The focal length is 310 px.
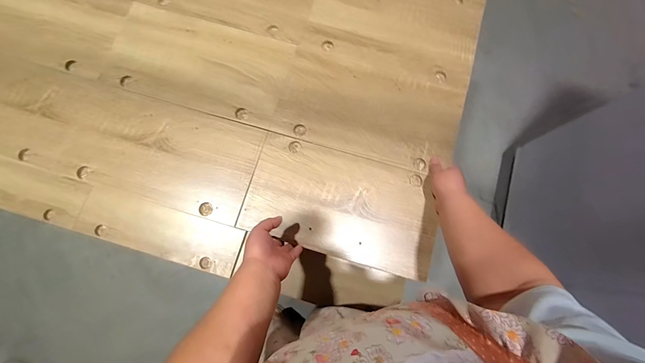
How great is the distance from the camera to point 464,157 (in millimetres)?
1323

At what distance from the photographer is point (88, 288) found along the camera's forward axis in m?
1.233

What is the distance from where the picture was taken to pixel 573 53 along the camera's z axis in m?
1.582

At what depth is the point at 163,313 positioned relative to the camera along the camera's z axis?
125.6 cm

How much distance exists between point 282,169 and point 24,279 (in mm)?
1303

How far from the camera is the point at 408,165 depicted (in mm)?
600

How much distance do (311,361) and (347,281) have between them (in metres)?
0.436

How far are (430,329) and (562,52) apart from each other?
1.981 metres

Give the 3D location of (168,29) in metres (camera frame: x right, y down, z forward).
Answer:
(-0.320, -0.317, 0.639)

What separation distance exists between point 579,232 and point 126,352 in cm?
157.4

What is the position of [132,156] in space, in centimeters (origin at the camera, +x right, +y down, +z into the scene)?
(-36.7, -4.8, 59.1)

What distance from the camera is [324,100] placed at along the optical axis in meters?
0.611

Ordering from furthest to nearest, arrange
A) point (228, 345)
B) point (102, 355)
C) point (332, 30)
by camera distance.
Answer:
point (102, 355) → point (332, 30) → point (228, 345)

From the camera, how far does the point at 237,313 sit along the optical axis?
1.167 ft

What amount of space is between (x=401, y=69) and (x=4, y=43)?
81.8 cm

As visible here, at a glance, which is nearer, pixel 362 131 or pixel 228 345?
pixel 228 345

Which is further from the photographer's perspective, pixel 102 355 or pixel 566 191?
pixel 102 355

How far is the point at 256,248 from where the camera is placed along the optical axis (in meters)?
0.446

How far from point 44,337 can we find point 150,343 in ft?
1.298

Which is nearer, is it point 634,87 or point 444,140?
point 444,140

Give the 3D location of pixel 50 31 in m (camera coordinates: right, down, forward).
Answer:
(-0.564, -0.312, 0.635)

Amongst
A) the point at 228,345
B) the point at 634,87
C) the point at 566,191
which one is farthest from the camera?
the point at 634,87

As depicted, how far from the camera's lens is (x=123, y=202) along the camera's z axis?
68.2 cm
